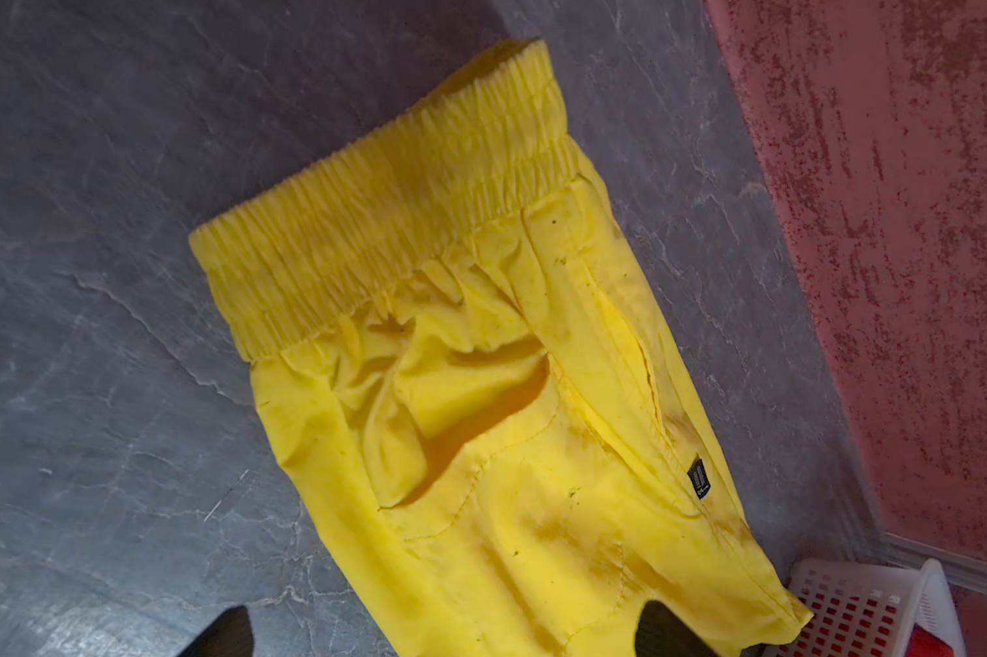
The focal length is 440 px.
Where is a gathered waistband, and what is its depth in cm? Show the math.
Location: (302, 252)
Endpoints: (217, 303), (561, 96)
Apparent size = √((561 - 217)² + (303 - 96)²) = 401 px
Actual size ≈ 14.4 cm
Distance = focal length · actual size / apparent size = 440 · 14.4 / 401 = 15.8 cm
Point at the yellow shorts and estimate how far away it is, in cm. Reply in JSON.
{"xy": [480, 411], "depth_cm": 20.9}
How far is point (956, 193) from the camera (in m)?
0.342
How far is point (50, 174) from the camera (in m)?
0.148
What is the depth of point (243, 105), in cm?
17.6
